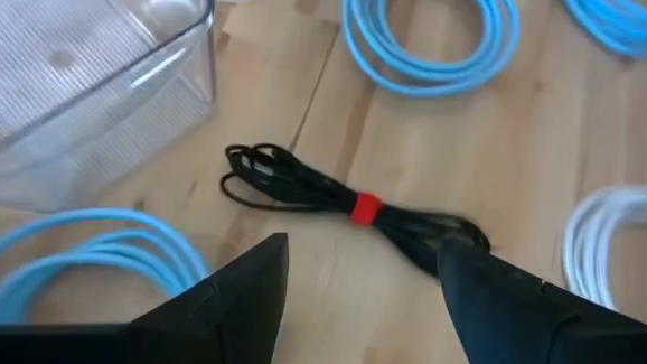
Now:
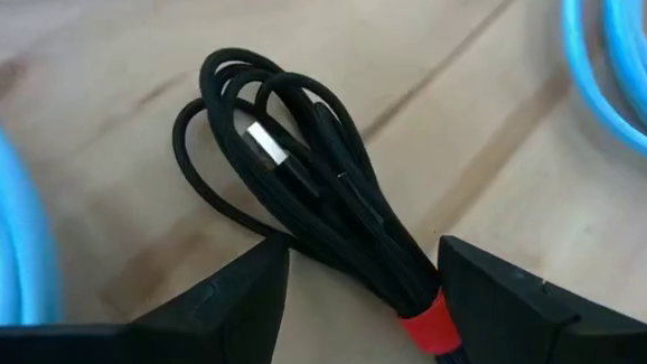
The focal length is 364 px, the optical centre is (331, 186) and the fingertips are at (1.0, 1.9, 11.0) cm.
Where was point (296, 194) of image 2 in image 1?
[282, 181]
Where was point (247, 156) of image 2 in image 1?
[258, 177]
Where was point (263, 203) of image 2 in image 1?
[268, 194]
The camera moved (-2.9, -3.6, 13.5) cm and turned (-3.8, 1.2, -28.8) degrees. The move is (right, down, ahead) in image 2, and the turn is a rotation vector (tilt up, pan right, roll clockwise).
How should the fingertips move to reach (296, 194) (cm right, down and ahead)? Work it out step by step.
Match in image 1: (282, 181)
Lens distortion: small
With the camera's turn undone = (282, 181) rotated by (3.8, -1.2, 28.8) degrees = (289, 133)
Parallax in y = 133 - 194 = -61 px
Pixels from centre = 133 - 186 = -53 px
Depth = (focal length × move down - pixels from centre × move ahead) / parallax = (364 × (-3.6) - (-53) × 13.5) / (-61) = (-1310.4 - (-715.5)) / (-61) = -594.9 / (-61) = 9.8 cm
Right of the camera = (x - centre x) × depth / focal length = (296 - 331) × 9.8 / 364 = -0.9 cm
Down from the camera = (y - centre y) × depth / focal length = (194 - 186) × 9.8 / 364 = 0.2 cm
From the fingertips = (right, down, depth) - fingertips = (-0.9, 0.2, 9.8) - (1.0, 1.9, 11.0) = (-1.9, -1.7, -1.2) cm
Between the fingers? no
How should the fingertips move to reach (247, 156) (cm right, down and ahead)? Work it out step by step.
Match in image 1: (258, 177)
Lens distortion: small
With the camera's turn undone = (258, 177) rotated by (3.8, -1.2, 28.8) degrees = (269, 117)
Parallax in y = 117 - 156 = -39 px
Pixels from centre = 117 - 186 = -69 px
Depth = (focal length × move down - pixels from centre × move ahead) / parallax = (364 × (-3.6) - (-69) × 13.5) / (-39) = (-1310.4 - (-931.5)) / (-39) = -378.9 / (-39) = 9.7 cm
Right of the camera = (x - centre x) × depth / focal length = (247 - 331) × 9.7 / 364 = -2.2 cm
Down from the camera = (y - centre y) × depth / focal length = (156 - 186) × 9.7 / 364 = -0.8 cm
From the fingertips = (right, down, depth) - fingertips = (-2.2, -0.8, 9.7) - (1.0, 1.9, 11.0) = (-3.2, -2.7, -1.3) cm
Between the fingers? no
